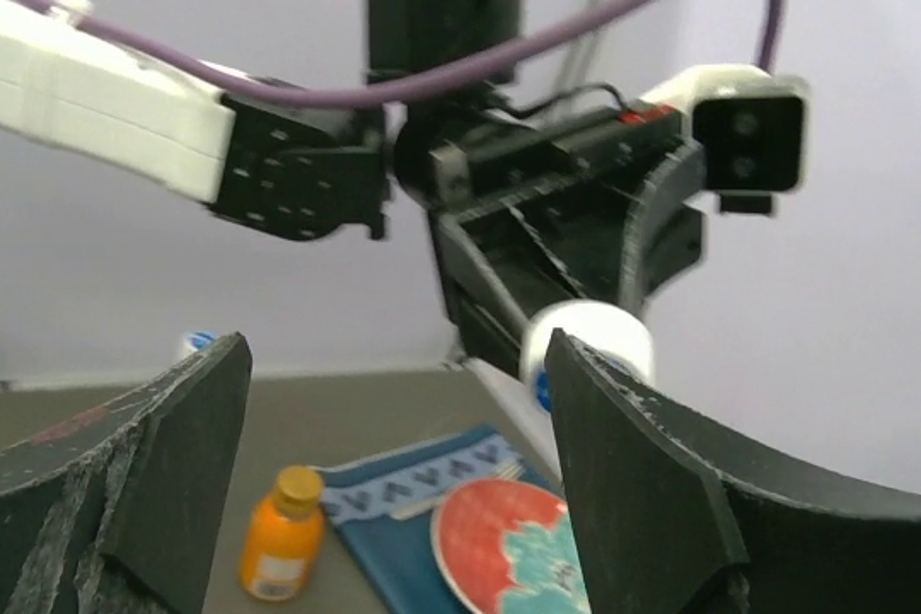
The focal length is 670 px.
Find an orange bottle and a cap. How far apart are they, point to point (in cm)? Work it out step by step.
Orange bottle: pixel (283, 541), depth ≈ 56.5 cm
Cap: pixel (299, 486), depth ≈ 56.9 cm
Gap across the image ≈ 4.7 cm
Depth gap = 56.9 - 56.5 = 0.4 cm
Total distance = √(gap across the image² + depth gap²) = √(4.7² + 0.4²) = 4.7 cm
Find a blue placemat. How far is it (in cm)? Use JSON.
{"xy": [367, 490], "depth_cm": 74.9}
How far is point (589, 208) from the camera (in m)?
0.237
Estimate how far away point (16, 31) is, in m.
0.291
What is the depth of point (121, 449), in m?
0.085
